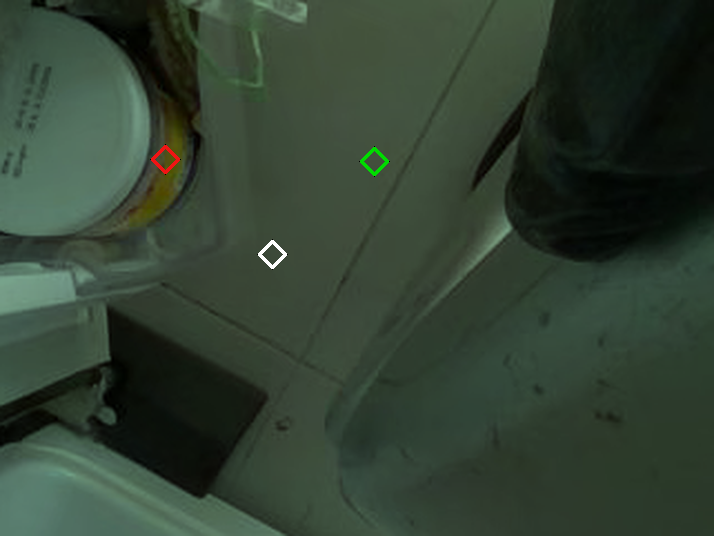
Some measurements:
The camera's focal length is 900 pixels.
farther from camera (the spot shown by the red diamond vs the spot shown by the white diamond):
the spot shown by the white diamond
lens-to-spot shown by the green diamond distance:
19.2 inches
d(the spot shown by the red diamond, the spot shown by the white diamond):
5.5 inches
